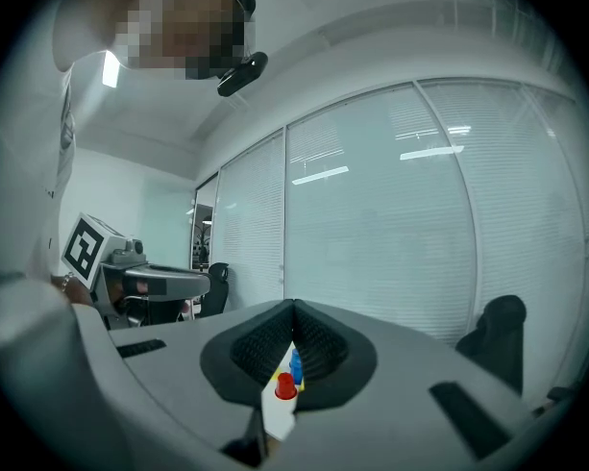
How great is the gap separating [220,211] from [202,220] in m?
1.058

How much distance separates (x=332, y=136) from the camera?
837mm

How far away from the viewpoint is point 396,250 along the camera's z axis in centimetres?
60.2

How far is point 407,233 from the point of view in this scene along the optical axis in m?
0.575

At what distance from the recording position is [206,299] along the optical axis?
1.241 metres

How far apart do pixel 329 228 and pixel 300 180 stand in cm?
40.0

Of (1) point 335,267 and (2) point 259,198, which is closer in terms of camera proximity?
(1) point 335,267

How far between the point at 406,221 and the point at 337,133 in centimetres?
69.3

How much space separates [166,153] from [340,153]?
2804mm

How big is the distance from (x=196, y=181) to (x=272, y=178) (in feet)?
6.211

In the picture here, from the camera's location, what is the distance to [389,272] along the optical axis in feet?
2.003

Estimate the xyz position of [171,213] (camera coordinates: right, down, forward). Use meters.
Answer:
(-1.951, -0.335, 1.890)

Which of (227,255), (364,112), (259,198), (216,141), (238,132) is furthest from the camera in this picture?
(216,141)

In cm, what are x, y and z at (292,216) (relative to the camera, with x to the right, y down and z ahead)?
(-1.3, -12.6, 97.2)

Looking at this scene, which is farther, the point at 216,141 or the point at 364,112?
the point at 216,141

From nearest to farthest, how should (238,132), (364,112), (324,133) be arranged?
(364,112), (324,133), (238,132)

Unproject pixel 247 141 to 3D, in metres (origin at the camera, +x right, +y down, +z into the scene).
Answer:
(-0.503, -1.006, 1.360)

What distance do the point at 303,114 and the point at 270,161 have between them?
1.572 feet

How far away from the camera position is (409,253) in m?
0.563

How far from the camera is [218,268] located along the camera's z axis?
122.0 centimetres

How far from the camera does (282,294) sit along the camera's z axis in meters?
0.935

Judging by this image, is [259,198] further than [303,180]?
Yes

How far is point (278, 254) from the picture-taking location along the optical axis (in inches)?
39.84
